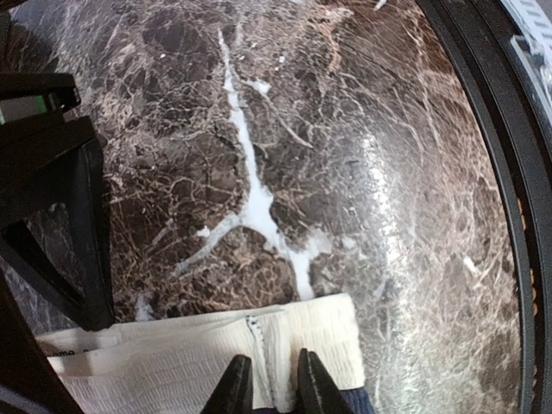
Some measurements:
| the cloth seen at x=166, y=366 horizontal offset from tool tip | Left: 4.5 cm. |
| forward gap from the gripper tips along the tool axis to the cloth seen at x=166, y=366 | 0.7 cm. |
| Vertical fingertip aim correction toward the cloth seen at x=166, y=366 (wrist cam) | Down. |
